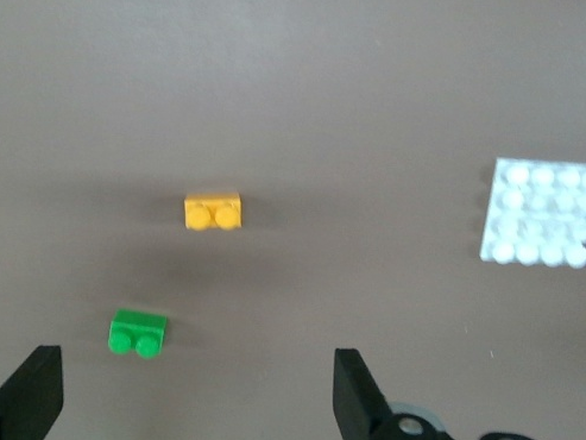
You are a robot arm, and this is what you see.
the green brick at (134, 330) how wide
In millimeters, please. 44
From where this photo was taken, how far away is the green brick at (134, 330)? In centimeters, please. 54.1
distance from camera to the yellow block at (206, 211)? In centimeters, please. 51.2
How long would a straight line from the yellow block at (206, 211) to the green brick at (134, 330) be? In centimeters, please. 16.8
